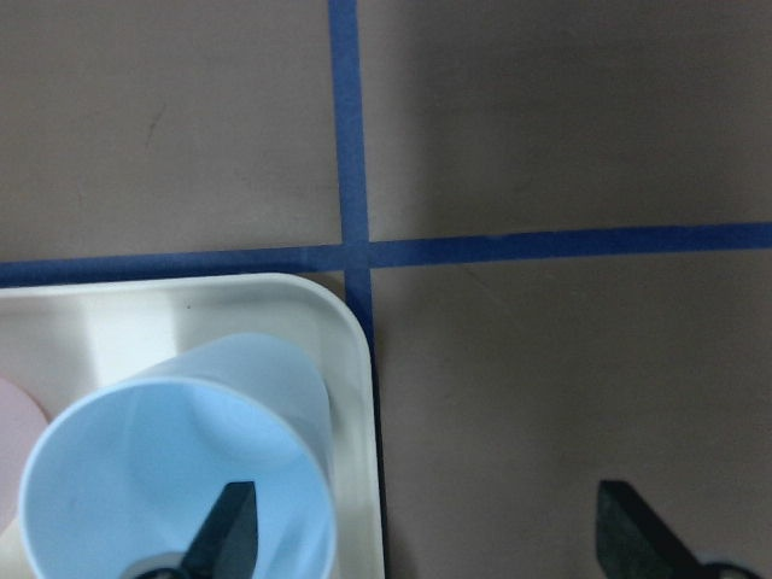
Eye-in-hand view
If someone slid the cream rectangular tray at x=70, y=338 over to the cup at x=127, y=471, would it travel up or down in the frame? Down
is the robot's hand on the left or right of the cream rectangular tray at x=70, y=338 in this shot? Right
is the cup at x=127, y=471 on the left or right of the robot's hand in this shot? Left
